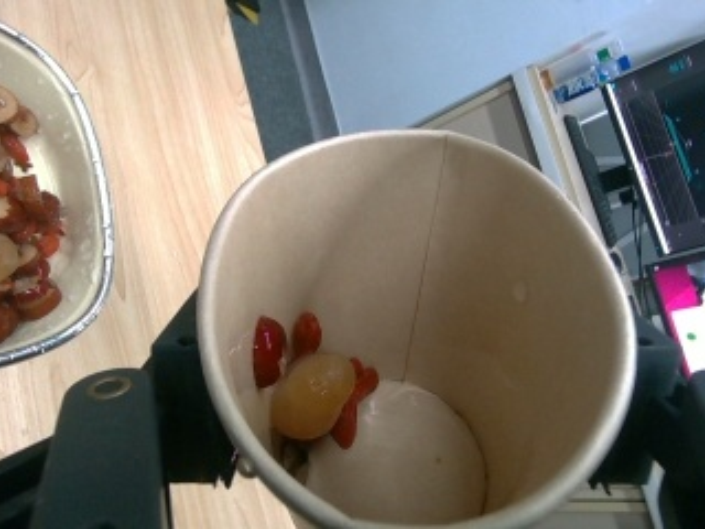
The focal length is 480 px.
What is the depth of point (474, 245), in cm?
11.1
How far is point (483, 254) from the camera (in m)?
0.109
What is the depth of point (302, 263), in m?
0.111
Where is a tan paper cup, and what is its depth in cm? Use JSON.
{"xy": [399, 232], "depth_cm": 12.0}
